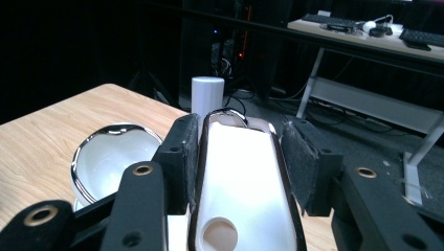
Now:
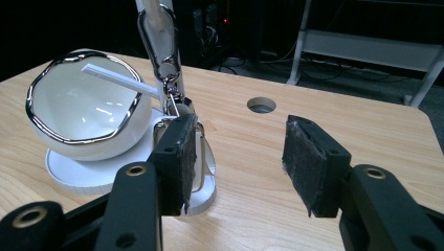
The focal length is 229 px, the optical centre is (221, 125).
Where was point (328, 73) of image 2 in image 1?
[332, 118]
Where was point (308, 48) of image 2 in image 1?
[315, 94]
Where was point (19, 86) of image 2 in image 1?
[51, 118]
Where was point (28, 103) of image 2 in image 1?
[73, 166]
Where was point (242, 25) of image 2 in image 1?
[256, 62]
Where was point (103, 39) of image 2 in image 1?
[124, 61]
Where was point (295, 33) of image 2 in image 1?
[305, 76]
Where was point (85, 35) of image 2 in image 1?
[109, 56]
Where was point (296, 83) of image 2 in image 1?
hidden
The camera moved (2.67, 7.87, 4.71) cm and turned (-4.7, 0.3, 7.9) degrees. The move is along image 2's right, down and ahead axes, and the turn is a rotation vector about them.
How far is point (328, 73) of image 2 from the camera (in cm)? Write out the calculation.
Match in image 1: (332, 118)
Lens distortion: small
With the camera's turn undone = (332, 118) rotated by (4.7, -0.3, -7.9) degrees = (328, 84)
Parallax in y = 84 - 73 = 11 px
Pixels from centre = 84 - 125 = -41 px
Depth = (focal length * move down - pixels from centre * move ahead) / parallax = (229 * 7.87 - (-41) * 4.71) / 11 = (1802.23 - (-193.11)) / 11 = 1995.34 / 11 = 181.4 cm
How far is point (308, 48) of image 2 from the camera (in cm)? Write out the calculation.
Match in image 1: (315, 94)
Lens distortion: small
With the camera's turn undone = (315, 94) rotated by (4.7, -0.3, -7.9) degrees = (309, 62)
Parallax in y = 62 - 48 = 14 px
Pixels from centre = 62 - 125 = -63 px
Depth = (focal length * move down - pixels from centre * move ahead) / parallax = (229 * 7.87 - (-63) * 4.71) / 14 = (1802.23 - (-296.73)) / 14 = 2098.96 / 14 = 149.9 cm
